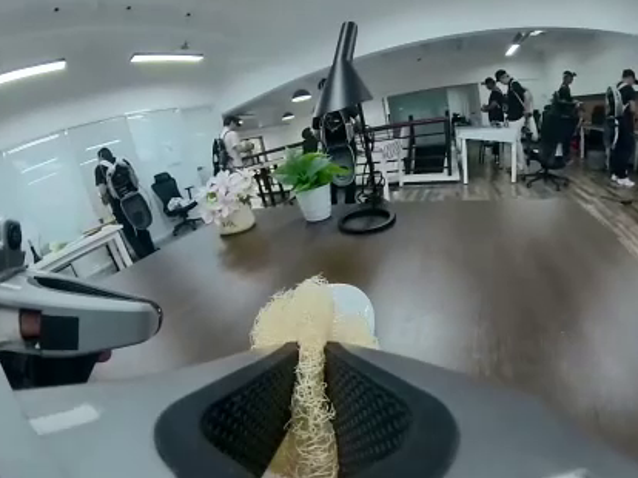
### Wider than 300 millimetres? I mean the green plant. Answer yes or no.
no

